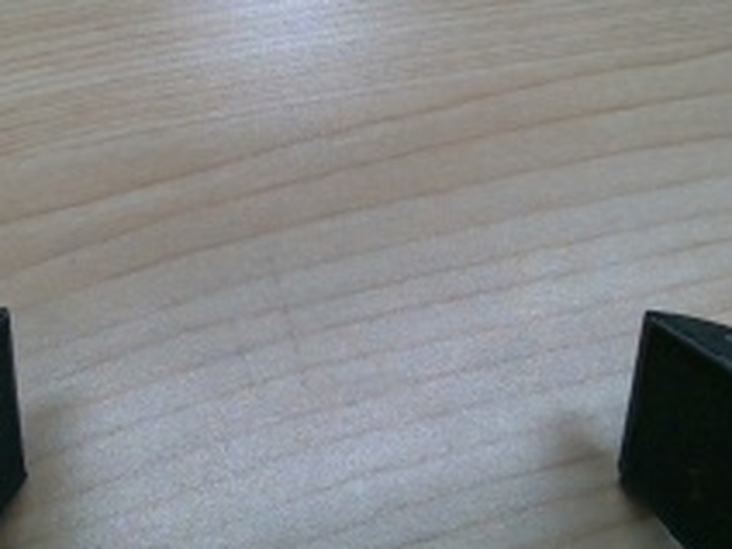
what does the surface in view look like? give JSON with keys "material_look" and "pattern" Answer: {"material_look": "light wood", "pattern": "wavy grain lines"}
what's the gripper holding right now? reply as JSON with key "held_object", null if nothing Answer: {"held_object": null}
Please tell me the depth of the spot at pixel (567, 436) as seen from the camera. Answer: 4.3 inches
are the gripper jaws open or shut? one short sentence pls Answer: The jaws are open, with a wide gap between them.
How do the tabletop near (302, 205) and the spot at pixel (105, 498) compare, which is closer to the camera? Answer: the spot at pixel (105, 498)
